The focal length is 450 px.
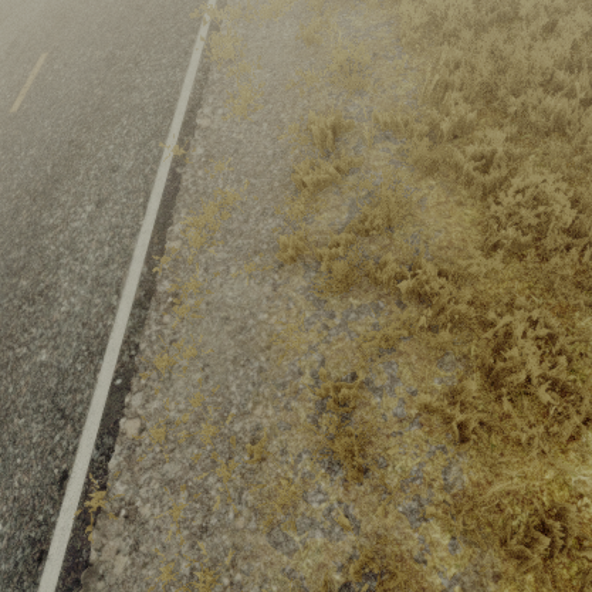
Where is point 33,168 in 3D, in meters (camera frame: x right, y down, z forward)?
(-4.29, -2.10, 7.36)

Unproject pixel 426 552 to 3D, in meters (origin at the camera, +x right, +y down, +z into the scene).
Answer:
(1.05, 2.05, 3.75)

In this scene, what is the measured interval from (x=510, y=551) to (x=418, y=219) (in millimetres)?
3301

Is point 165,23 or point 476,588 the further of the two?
point 165,23

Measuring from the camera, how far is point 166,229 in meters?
6.16

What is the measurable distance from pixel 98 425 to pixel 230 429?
4.85ft

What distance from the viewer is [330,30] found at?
23.6 ft

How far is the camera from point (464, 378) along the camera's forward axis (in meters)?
4.34

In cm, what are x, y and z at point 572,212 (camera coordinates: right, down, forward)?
(266, -81, 431)

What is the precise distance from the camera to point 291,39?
750 centimetres

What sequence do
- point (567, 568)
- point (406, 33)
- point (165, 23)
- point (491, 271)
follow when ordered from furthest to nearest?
1. point (165, 23)
2. point (406, 33)
3. point (491, 271)
4. point (567, 568)

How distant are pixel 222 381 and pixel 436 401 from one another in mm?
2203

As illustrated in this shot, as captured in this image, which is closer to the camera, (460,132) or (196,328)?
(196,328)

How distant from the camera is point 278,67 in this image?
722cm

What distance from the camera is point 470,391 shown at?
12.8ft

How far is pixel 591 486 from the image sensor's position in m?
3.77

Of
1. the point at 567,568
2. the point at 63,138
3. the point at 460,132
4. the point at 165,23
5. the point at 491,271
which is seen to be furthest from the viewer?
the point at 165,23

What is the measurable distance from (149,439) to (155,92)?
18.6 feet

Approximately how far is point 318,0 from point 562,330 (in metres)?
6.64

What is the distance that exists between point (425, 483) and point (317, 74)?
5865mm

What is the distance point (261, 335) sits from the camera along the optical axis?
505cm

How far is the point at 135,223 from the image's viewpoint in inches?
244
